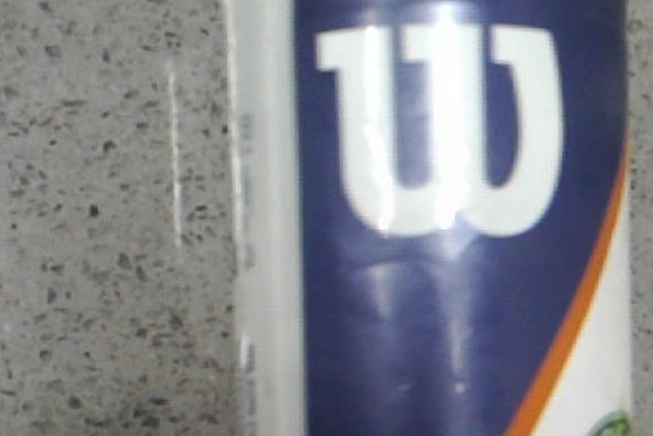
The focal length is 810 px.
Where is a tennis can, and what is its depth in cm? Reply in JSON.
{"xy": [427, 60], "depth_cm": 8.5}
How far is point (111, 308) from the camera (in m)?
0.17
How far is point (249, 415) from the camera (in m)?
0.10
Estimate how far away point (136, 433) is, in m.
0.17
